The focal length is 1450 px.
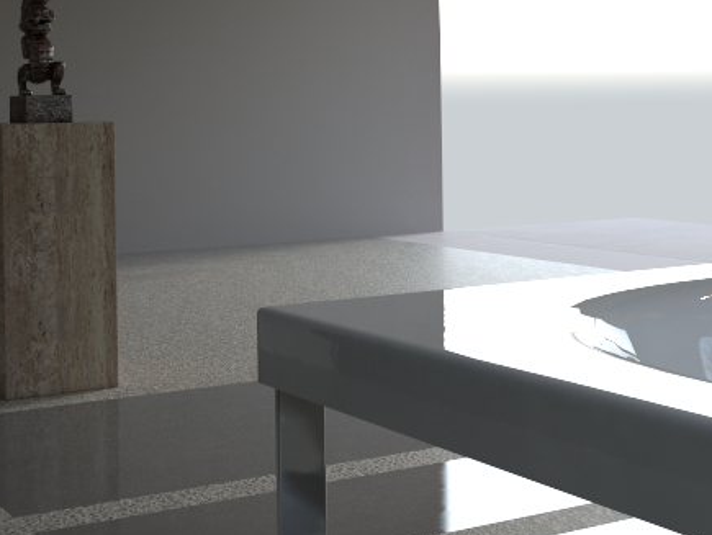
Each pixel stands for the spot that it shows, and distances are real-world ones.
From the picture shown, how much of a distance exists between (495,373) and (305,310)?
0.42 m

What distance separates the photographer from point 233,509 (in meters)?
2.73

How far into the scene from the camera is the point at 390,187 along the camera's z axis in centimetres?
831

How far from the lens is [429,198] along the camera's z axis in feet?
27.7

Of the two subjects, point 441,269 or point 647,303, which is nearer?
point 647,303

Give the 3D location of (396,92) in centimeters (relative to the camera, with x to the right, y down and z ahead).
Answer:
(23, -100, 828)

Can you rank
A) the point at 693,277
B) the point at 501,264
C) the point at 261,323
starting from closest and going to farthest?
the point at 261,323 → the point at 693,277 → the point at 501,264

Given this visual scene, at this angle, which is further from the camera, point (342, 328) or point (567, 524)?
point (567, 524)

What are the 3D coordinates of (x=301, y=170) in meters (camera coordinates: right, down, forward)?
(-0.29, -0.53, 8.05)

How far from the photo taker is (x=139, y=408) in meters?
3.67

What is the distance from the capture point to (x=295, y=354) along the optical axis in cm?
155

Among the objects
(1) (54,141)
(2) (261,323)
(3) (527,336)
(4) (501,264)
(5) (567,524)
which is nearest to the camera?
(3) (527,336)

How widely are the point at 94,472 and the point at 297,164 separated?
5080 millimetres

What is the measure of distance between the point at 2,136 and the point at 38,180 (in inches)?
5.7

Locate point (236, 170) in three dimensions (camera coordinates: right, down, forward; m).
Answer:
(-0.64, -0.52, 7.86)

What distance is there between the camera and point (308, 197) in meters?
8.08

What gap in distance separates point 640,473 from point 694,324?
0.66 m

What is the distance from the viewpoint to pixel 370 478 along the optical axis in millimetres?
2905

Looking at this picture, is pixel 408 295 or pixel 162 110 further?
pixel 162 110

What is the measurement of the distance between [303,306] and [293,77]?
644 cm

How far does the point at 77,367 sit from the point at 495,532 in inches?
66.7

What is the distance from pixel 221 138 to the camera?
7.81 metres

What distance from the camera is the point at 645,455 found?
105cm
